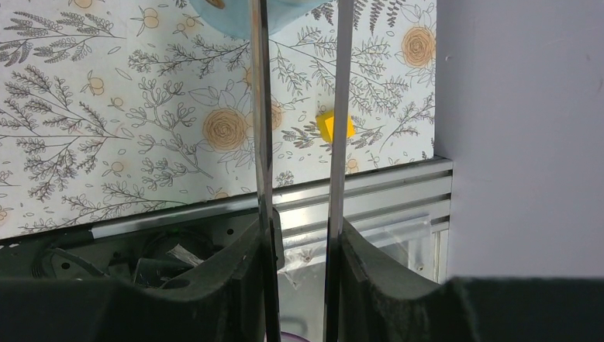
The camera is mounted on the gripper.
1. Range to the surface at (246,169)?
Around 32.4 cm
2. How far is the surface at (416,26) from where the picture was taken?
Around 34.3 cm
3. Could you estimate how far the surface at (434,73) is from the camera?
Around 36.2 cm
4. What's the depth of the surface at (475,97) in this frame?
Around 35.2 cm
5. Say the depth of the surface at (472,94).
Around 35.5 cm
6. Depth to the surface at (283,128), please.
Around 32.5 cm
